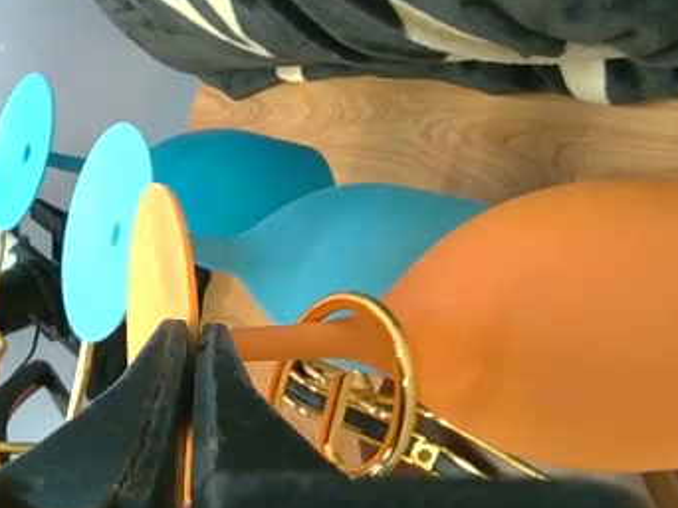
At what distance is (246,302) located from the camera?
695mm

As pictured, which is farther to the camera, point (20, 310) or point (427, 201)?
point (20, 310)

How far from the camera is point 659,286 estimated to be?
0.658 feet

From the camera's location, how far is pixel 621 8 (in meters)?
0.326

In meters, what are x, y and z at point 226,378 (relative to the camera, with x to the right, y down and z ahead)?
(-0.016, 0.018, 0.110)

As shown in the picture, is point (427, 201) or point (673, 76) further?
point (673, 76)

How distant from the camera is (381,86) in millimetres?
607

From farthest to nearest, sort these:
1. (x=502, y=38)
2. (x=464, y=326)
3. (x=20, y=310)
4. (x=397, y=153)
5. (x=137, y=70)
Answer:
(x=137, y=70)
(x=20, y=310)
(x=397, y=153)
(x=502, y=38)
(x=464, y=326)

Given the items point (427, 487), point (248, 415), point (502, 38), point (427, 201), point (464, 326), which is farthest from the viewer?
point (502, 38)

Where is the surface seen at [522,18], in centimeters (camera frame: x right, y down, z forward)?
(8.0, -10.4, 35.2)

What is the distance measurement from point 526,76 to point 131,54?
552 mm

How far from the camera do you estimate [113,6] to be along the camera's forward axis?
2.027 feet

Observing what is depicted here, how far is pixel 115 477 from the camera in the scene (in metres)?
0.074

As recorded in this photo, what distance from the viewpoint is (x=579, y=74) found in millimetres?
431

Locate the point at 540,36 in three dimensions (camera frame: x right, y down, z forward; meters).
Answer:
(0.090, -0.099, 0.365)

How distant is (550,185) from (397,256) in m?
0.207

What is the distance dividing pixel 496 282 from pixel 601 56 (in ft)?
0.776

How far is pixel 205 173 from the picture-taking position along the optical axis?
384mm

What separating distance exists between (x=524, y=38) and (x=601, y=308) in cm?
20.5

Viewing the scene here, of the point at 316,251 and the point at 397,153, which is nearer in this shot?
the point at 316,251

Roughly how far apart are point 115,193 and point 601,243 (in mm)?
154

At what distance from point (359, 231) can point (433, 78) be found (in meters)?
0.287

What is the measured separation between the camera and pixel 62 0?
814 mm
